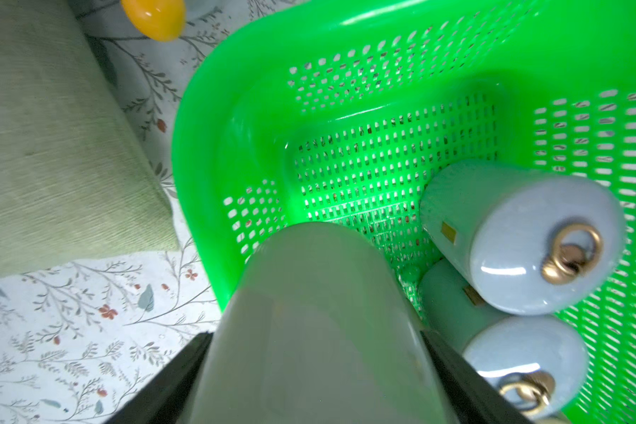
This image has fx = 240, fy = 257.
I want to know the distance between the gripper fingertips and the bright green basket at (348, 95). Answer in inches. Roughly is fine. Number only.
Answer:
6
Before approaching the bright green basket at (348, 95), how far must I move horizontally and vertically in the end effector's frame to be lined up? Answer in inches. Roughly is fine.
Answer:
1 right / 3 up
